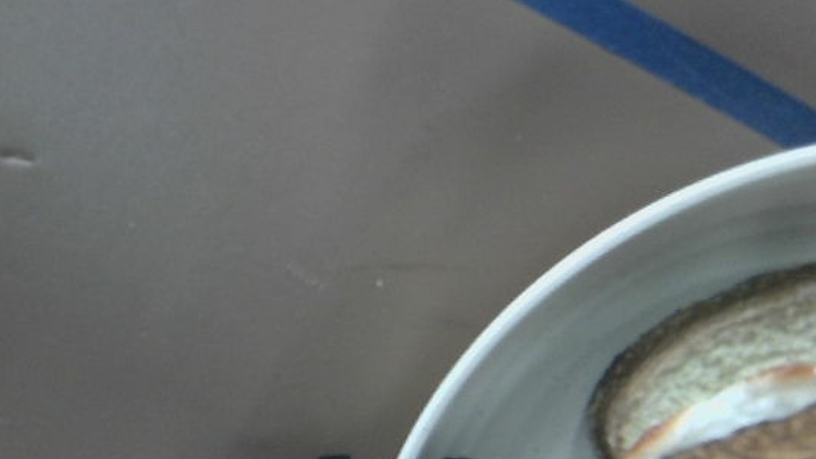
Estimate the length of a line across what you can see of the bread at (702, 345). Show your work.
Real size ≈ 1.9 cm
Edges: (685, 308), (723, 388)
Apparent size = √((723 - 685)² + (388 - 308)²) = 89 px
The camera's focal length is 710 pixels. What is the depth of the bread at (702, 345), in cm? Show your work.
Distance from the camera = focal length · real size / apparent size = 710 · 1.9 / 89 = 15.2 cm
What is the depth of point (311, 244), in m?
0.149
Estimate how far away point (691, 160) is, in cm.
15.4
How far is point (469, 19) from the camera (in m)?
0.142
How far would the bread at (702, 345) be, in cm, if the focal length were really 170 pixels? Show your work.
Distance from the camera = focal length · real size / apparent size = 170 · 1.9 / 89 = 3.6 cm
